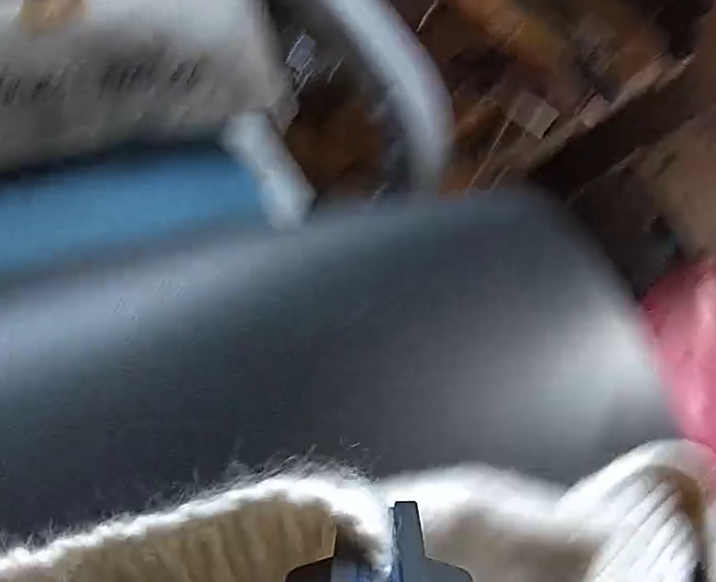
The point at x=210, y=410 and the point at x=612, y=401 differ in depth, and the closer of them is the point at x=210, y=410.
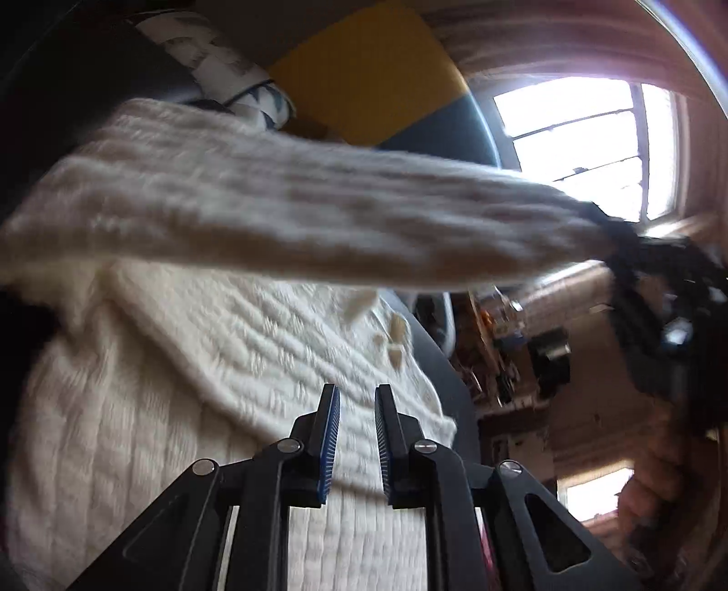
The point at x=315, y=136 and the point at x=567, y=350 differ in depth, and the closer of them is the point at x=315, y=136.
